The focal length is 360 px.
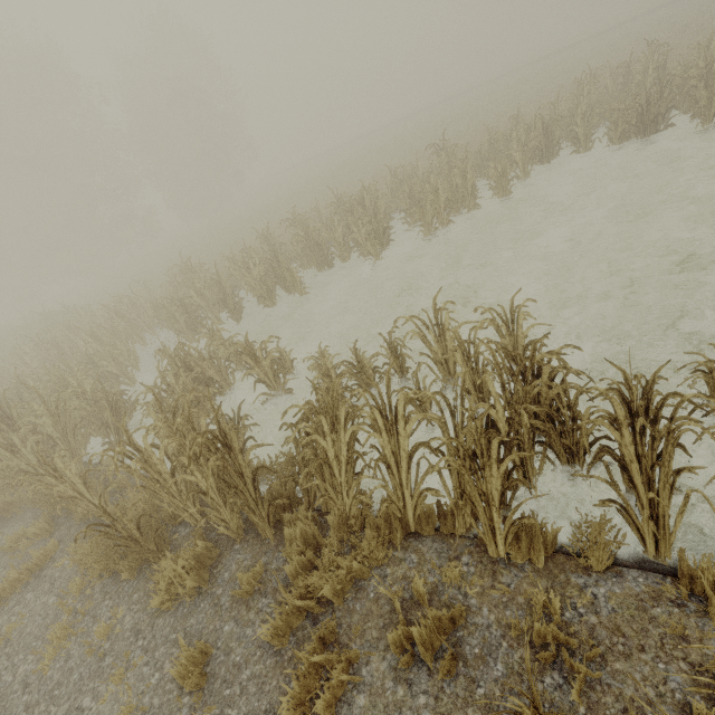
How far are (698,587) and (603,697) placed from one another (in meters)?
1.09

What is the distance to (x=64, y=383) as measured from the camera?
8.66 metres

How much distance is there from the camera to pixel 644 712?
7.38 feet

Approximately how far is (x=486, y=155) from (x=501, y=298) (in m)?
8.04

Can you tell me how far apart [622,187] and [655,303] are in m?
5.83

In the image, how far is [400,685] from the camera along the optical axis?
2799 mm

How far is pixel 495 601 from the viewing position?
9.84 ft

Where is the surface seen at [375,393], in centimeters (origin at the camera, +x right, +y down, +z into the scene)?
(33, 65, 638)

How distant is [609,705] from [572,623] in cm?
45

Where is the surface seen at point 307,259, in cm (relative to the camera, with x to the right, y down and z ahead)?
(-166, -326, 1191)

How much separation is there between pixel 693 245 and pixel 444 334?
5.51 metres

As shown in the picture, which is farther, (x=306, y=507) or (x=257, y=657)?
(x=306, y=507)

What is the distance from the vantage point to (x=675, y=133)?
1082 cm

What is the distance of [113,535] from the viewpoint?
425 centimetres

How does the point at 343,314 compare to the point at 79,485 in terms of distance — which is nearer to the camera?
the point at 79,485

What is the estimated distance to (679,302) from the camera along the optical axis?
5820 mm

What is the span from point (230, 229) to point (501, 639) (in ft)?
90.4

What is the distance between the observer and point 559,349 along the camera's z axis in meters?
3.79

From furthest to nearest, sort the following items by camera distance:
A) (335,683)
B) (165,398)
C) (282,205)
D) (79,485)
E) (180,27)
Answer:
(180,27), (282,205), (165,398), (79,485), (335,683)

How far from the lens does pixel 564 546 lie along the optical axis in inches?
132

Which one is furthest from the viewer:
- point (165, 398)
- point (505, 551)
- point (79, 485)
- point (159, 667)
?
point (165, 398)

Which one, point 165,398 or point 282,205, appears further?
point 282,205
